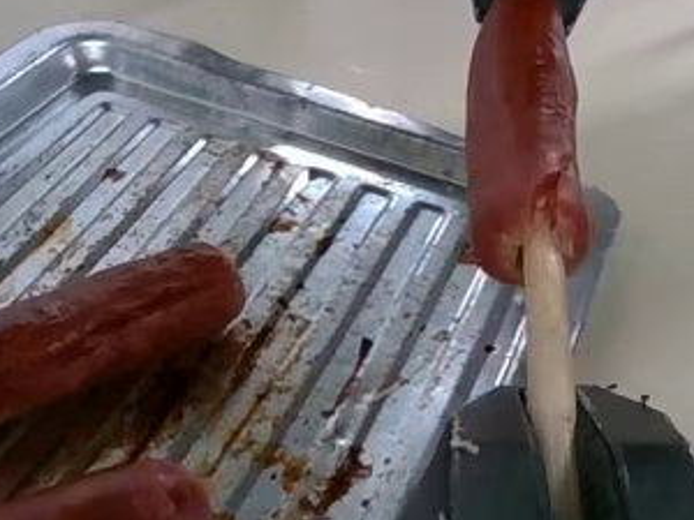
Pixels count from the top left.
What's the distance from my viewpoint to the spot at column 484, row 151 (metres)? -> The distance from the camera to the spot at column 484, row 151 is 0.128 m.
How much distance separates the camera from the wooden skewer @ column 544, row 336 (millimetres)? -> Along the camera's viewing axis, the wooden skewer @ column 544, row 336 is 100 mm out.
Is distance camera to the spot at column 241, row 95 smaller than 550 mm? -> Yes.
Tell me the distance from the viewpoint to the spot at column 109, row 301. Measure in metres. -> The camera is separated from the spot at column 109, row 301 by 0.155 m.
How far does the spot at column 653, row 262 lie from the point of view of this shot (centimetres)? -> The distance from the camera to the spot at column 653, row 262 is 19.0 cm.
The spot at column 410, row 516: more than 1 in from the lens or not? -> Yes.
